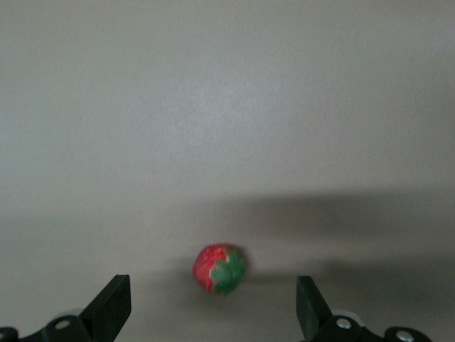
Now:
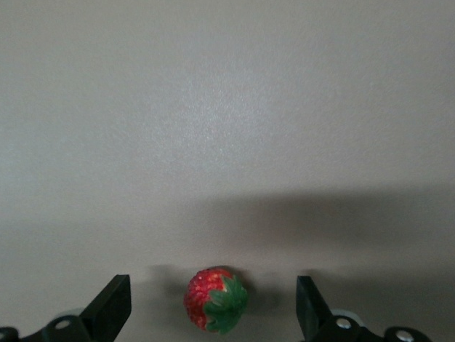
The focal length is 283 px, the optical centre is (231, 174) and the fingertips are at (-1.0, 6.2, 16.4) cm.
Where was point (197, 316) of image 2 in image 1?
[204, 279]
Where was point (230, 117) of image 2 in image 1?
[234, 121]
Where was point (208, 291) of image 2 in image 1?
[214, 261]
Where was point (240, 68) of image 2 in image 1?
[244, 81]
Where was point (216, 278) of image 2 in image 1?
[220, 252]
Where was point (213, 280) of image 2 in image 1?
[218, 253]
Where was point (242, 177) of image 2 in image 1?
[243, 170]
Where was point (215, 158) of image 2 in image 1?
[221, 155]
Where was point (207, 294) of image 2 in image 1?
[213, 264]
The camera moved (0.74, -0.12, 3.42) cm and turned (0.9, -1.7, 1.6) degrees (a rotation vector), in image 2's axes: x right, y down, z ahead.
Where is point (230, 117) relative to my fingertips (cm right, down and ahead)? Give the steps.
In image 1: (234, 121)
Lens distortion: small
With the camera's turn undone = (234, 121) rotated by (-0.9, 1.7, -1.6) degrees = (241, 125)
Disparity in x = 241 − 230 = 11 px
Pixels from centre = 241 − 231 = 10 px
Depth = (focal length × move right − pixels from centre × move ahead) / disparity = (283 × 0.74 − 10 × 3.42) / 11 = (209.42 − 34.2) / 11 = 175.22 / 11 = 15.9 cm
Right of the camera = (x − centre x) × depth / focal length = (230 − 231) × 15.9 / 283 = -0.1 cm
Down from the camera = (y − centre y) × depth / focal length = (117 − 174) × 15.9 / 283 = -3.2 cm
From the fingertips = (right, down, depth) − fingertips = (-0.1, -3.2, 15.9) − (-1.0, 6.2, 16.4) = (0.9, -9.4, -0.5) cm
Between the fingers? no
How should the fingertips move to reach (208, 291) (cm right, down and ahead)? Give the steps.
In image 1: (214, 261)
Lens distortion: small
With the camera's turn undone = (214, 261) rotated by (-0.9, 1.7, -1.6) degrees = (225, 266)
Disparity in y = 266 − 291 = -25 px
Pixels from centre = 266 − 174 = 92 px
Depth = (focal length × move down − pixels from centre × move ahead) / disparity = (283 × (-0.12) − 92 × 3.42) / (-25) = (-33.96 − 314.64) / (-25) = -348.6 / (-25) = 13.9 cm
Right of the camera = (x − centre x) × depth / focal length = (208 − 231) × 13.9 / 283 = -1.1 cm
Down from the camera = (y − centre y) × depth / focal length = (291 − 174) × 13.9 / 283 = 5.7 cm
From the fingertips = (right, down, depth) − fingertips = (-1.1, 5.7, 13.9) − (-1.0, 6.2, 16.4) = (-0.1, -0.5, -2.5) cm
Between the fingers? yes
